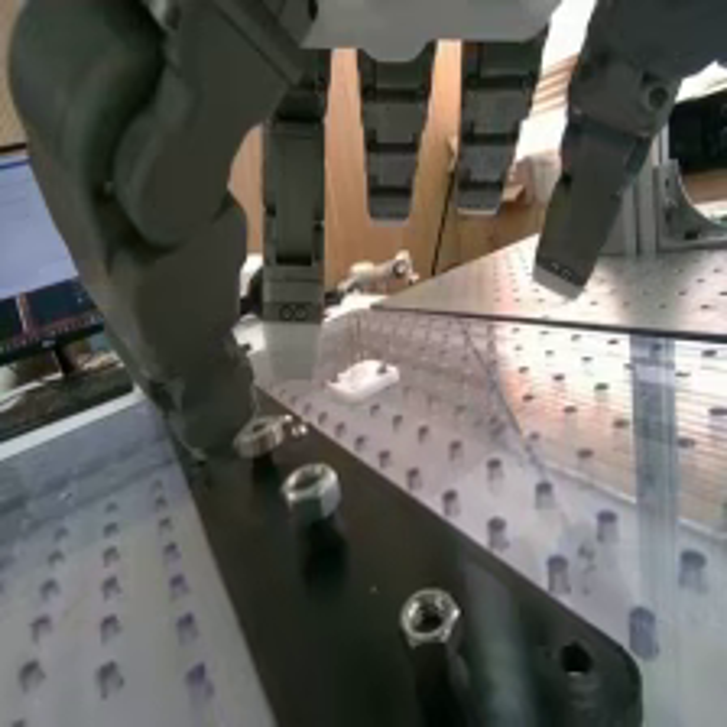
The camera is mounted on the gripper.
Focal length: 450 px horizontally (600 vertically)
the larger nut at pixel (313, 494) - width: 0.02 metres
